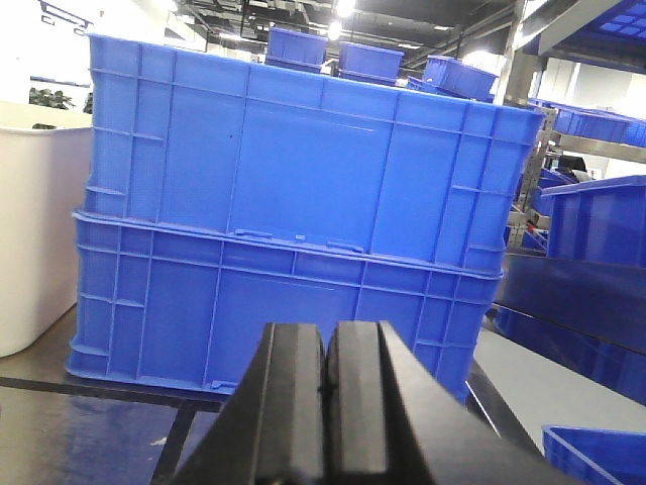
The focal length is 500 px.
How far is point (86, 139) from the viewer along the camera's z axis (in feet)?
1.772

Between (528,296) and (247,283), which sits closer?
(247,283)

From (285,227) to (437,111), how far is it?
6.99 inches

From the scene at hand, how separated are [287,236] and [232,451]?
405mm

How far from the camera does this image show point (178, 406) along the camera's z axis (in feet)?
1.555

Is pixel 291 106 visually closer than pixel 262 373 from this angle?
No

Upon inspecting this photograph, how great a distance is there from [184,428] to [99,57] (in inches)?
13.10

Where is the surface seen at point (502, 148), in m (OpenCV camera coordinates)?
(0.169, -0.075, 0.469)

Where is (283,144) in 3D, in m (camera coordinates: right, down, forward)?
(-0.036, -0.076, 0.457)

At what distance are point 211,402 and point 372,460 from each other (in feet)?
1.478

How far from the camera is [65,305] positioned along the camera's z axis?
23.16 inches

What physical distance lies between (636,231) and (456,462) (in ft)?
1.854

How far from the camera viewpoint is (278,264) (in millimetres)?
479

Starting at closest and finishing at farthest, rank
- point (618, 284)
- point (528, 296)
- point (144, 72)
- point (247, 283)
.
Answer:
point (144, 72) < point (247, 283) < point (618, 284) < point (528, 296)

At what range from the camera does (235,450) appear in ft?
0.237

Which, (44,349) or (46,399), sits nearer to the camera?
(46,399)

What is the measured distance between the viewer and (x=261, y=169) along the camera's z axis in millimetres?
461

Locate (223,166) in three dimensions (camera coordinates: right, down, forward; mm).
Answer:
(-90, -57, 458)

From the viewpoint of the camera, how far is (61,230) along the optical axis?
532mm

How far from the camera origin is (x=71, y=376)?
49.3cm

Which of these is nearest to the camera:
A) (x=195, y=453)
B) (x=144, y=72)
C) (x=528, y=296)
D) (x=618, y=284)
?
(x=195, y=453)

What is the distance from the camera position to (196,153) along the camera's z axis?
45.4cm

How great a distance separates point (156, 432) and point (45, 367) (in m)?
0.155
